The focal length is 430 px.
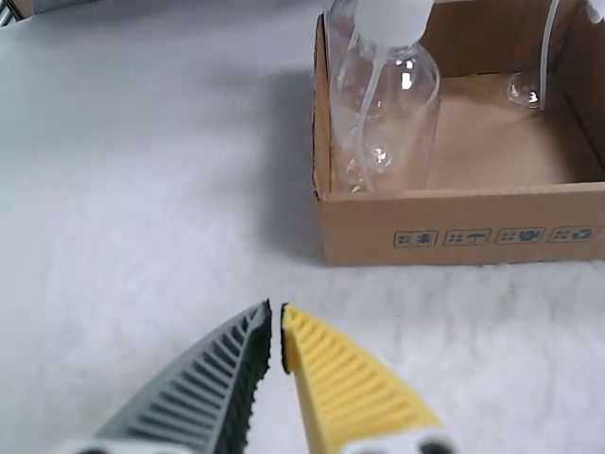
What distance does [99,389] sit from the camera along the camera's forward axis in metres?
0.22

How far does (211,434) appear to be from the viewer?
3.23 inches

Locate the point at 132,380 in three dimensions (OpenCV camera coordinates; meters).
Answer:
(-0.089, 0.079, 0.222)

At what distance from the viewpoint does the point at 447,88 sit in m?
0.35

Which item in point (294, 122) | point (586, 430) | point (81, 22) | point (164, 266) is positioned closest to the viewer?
point (586, 430)

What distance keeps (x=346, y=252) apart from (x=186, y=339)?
10.1 centimetres

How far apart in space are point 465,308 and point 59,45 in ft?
1.45

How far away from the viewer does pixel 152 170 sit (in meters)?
0.31

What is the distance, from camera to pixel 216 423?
8.5 cm

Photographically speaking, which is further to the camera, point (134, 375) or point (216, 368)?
point (134, 375)

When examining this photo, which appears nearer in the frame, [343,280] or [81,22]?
[343,280]

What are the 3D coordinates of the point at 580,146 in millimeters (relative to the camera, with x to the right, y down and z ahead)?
(198, -58, 306)

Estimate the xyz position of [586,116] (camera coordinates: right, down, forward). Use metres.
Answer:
(0.205, -0.081, 0.310)

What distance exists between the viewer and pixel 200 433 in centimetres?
8.2

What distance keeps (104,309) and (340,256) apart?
140 mm

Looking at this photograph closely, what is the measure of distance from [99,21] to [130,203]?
26.6 centimetres

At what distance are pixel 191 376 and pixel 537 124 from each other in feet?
1.05

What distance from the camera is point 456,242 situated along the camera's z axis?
0.757 ft

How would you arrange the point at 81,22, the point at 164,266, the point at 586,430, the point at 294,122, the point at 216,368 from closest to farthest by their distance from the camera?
the point at 216,368 < the point at 586,430 < the point at 164,266 < the point at 294,122 < the point at 81,22

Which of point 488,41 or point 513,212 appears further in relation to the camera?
point 488,41

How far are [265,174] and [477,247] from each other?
14.6 cm

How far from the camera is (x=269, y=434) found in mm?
206

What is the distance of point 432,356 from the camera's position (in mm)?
221
